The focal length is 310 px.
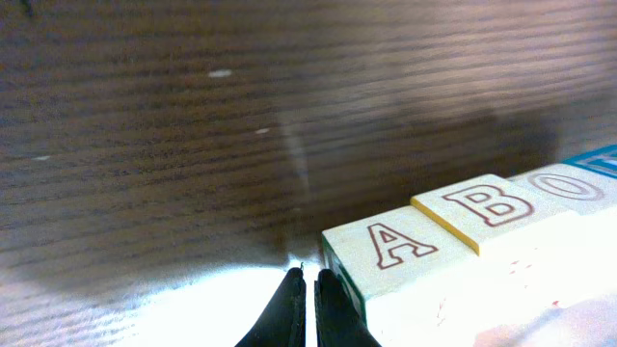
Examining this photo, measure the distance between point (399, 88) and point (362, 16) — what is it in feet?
0.077

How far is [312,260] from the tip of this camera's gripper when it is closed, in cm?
1.2

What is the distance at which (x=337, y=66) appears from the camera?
87mm

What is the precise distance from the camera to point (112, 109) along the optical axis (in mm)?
73

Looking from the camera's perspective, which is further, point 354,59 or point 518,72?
point 518,72

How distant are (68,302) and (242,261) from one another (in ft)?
0.154

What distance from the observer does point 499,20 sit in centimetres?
9.9

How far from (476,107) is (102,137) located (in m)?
0.113

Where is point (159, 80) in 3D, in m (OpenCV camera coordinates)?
(-0.036, -0.022, 0.074)

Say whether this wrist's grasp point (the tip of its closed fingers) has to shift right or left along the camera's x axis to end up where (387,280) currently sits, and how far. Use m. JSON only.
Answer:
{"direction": "right", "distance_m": 0.019}

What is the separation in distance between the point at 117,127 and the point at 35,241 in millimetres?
35

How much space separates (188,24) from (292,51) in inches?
1.01

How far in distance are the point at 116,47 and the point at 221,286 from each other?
2.81 inches

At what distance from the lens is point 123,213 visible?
0.266ft

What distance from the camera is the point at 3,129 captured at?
0.221 ft

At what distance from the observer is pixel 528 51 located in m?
0.107

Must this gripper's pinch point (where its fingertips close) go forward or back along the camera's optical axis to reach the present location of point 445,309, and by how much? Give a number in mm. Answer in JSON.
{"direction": "back", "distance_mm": 20}

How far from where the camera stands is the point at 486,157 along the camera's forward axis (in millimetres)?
117

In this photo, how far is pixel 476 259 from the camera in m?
0.074

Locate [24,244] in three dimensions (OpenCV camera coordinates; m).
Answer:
(-0.070, 0.017, 0.076)

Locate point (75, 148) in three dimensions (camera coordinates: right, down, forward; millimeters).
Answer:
(-55, -6, 73)

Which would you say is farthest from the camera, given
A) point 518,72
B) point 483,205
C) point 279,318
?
point 518,72

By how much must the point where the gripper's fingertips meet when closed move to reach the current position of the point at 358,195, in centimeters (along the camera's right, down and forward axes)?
(1.7, -2.7, 0.8)

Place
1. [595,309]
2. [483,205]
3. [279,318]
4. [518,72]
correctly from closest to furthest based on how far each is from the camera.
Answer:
[279,318], [483,205], [518,72], [595,309]

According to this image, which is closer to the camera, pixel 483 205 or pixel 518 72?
pixel 483 205

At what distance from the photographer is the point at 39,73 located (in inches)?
2.60
